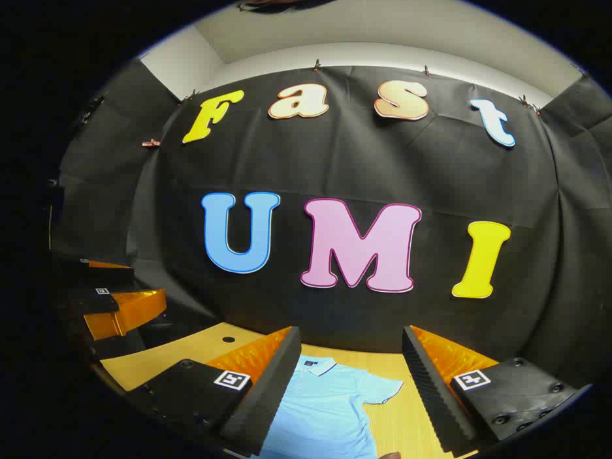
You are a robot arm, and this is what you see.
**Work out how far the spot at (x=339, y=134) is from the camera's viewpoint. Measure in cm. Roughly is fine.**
Approx. 64 cm.

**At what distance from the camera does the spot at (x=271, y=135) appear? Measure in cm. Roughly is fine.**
Approx. 70 cm.

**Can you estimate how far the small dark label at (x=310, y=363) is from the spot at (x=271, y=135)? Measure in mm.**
Approx. 923 mm.

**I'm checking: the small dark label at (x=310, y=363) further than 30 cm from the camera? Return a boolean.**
True

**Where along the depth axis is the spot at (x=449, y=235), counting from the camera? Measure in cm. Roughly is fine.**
Approx. 54 cm.

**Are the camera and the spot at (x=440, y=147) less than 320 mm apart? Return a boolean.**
False

